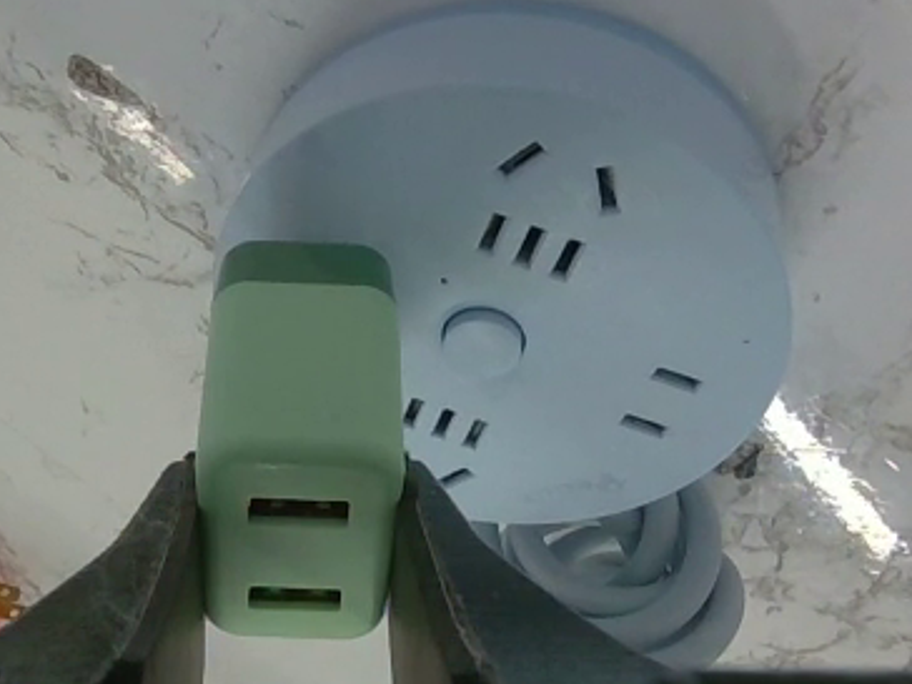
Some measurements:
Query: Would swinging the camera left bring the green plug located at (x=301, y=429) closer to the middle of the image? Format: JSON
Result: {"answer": "yes"}
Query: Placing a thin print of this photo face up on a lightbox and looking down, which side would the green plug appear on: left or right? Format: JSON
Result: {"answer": "left"}
